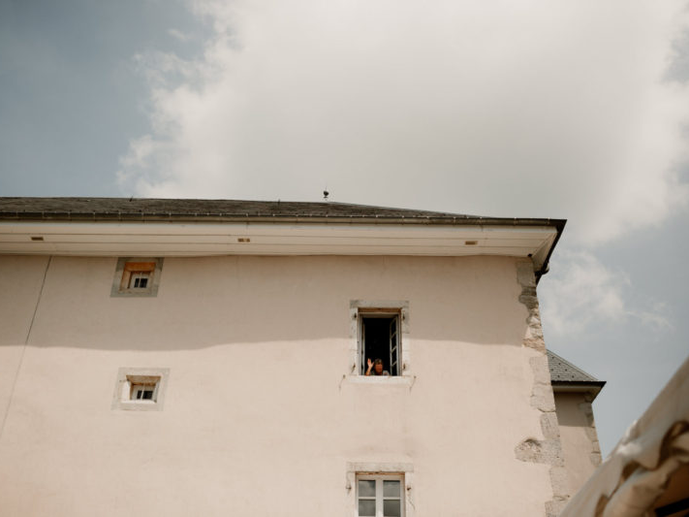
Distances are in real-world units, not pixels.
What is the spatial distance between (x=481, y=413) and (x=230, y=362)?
3436 mm

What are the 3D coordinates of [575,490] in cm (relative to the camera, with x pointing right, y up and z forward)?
(389, -391, 929)

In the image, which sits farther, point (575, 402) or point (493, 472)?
point (575, 402)

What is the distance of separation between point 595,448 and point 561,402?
3.10 feet

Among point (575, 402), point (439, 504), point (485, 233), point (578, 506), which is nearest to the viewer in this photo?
point (578, 506)

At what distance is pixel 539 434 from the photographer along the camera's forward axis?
711 centimetres

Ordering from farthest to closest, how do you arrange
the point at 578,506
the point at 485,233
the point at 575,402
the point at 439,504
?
the point at 575,402 → the point at 485,233 → the point at 439,504 → the point at 578,506

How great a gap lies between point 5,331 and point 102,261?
1.60 meters

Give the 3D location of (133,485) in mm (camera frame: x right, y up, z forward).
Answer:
(-2599, -2792, 6843)

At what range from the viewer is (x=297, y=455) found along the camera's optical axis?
6964 millimetres

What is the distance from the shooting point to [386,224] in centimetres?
780

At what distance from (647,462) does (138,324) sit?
7.14 meters

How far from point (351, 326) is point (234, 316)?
66.6 inches

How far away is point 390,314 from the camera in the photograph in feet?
26.5

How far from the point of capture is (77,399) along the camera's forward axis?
24.3 feet

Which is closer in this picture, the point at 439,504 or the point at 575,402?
the point at 439,504

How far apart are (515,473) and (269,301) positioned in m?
3.99

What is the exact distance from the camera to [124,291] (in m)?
8.25

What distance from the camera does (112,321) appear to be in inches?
314

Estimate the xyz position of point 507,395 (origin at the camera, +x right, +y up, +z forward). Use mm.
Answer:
(2178, -1828, 7374)

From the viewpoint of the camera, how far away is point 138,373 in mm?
7568

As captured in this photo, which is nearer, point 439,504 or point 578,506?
point 578,506

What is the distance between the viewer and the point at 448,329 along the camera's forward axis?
783cm
